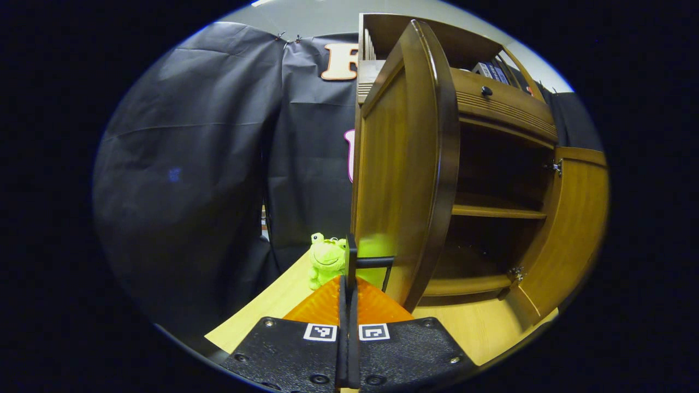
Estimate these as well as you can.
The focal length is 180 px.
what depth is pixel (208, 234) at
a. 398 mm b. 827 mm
a.
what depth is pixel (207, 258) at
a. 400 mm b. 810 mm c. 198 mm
a.
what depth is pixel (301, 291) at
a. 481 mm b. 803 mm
a.
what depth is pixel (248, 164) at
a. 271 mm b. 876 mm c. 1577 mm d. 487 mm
d.
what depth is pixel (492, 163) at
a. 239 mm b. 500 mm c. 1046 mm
b.
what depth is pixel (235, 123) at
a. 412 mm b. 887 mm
a.
